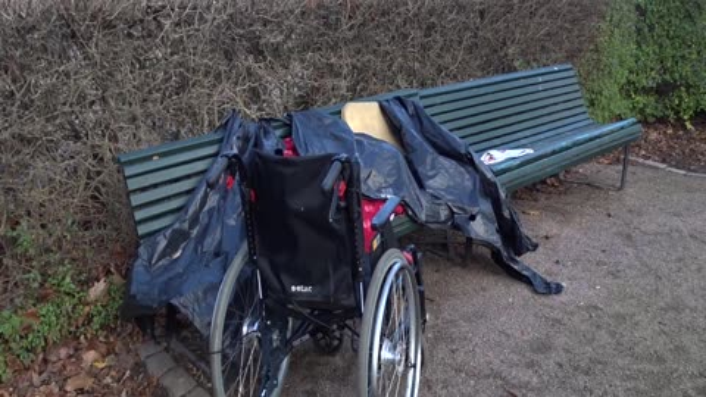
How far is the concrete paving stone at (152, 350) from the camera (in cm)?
330.7
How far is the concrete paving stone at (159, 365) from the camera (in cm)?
319.7
